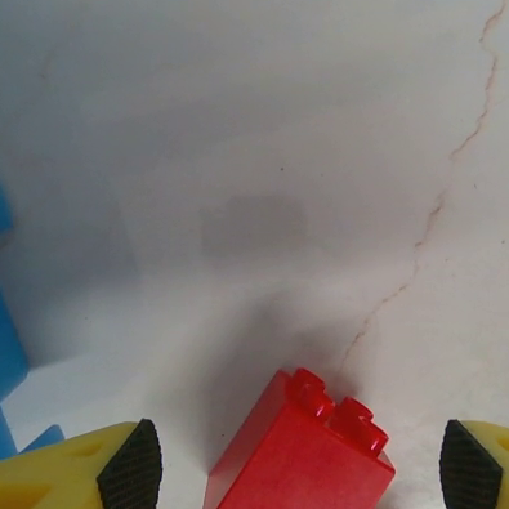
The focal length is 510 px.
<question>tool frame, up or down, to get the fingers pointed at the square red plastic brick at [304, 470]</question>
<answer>down</answer>
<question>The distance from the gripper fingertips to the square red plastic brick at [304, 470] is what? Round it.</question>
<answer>3 cm</answer>
